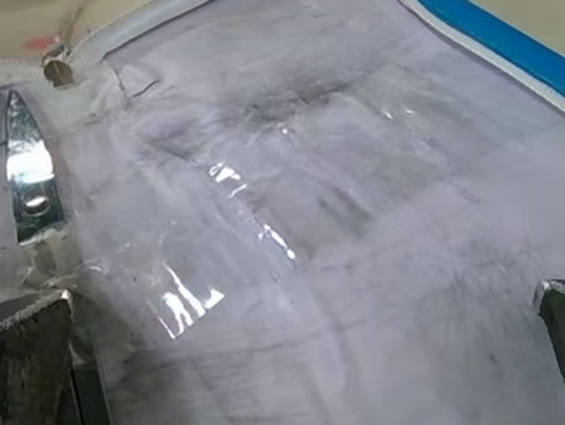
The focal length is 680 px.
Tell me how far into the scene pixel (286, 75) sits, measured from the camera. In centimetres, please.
14.6 cm
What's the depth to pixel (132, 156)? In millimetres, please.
131 mm
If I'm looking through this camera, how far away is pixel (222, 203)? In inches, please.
4.8 in
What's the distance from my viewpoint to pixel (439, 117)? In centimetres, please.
13.6 cm
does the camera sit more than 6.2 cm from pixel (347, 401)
yes
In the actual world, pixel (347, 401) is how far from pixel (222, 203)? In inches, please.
1.7 in
